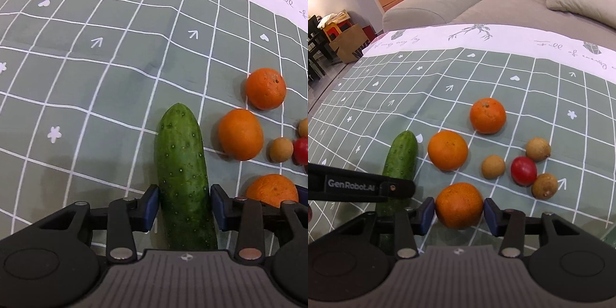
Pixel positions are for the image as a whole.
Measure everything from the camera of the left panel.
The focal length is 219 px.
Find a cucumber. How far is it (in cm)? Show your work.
Location: (182, 167)
Edge pixels: (158, 182), (207, 175)
Size in pixels = sqrt((207 - 158)^2 + (182 - 175)^2) = 49 px
True size: about 3.3 cm
Depth = focal length * true size / size in pixels = 219 * 3.3 / 49 = 14.7 cm
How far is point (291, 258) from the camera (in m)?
0.054
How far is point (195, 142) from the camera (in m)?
0.147
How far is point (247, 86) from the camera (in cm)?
20.9
